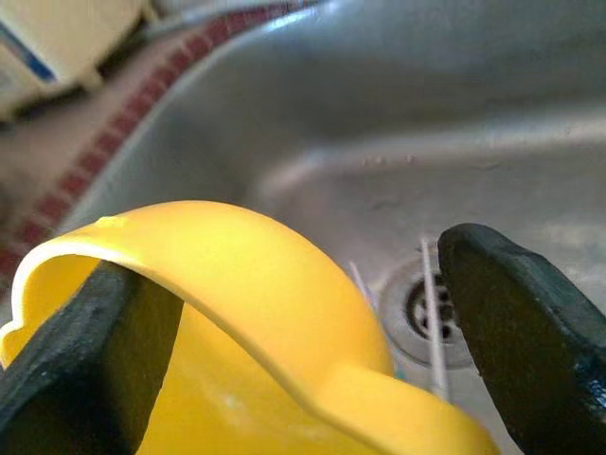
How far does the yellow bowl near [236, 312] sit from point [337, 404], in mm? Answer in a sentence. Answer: Measured point to point, point [337, 404] and the yellow bowl near [236, 312] are 22mm apart.
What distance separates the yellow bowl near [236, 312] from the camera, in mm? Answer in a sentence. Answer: The distance from the camera to the yellow bowl near [236, 312] comes out to 67mm.
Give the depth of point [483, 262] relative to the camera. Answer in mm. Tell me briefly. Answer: Measured from the camera, point [483, 262] is 78mm away.
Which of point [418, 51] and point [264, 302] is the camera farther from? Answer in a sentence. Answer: Looking at point [418, 51] and point [264, 302], the one further back is point [418, 51].
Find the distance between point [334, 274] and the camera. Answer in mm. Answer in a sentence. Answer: Relative to the camera, point [334, 274] sits at a depth of 98mm.
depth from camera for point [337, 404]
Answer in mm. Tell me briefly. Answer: Point [337, 404] appears at a camera distance of 60mm.
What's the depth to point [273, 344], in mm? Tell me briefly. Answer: Judging by eye, point [273, 344] is 66mm from the camera.
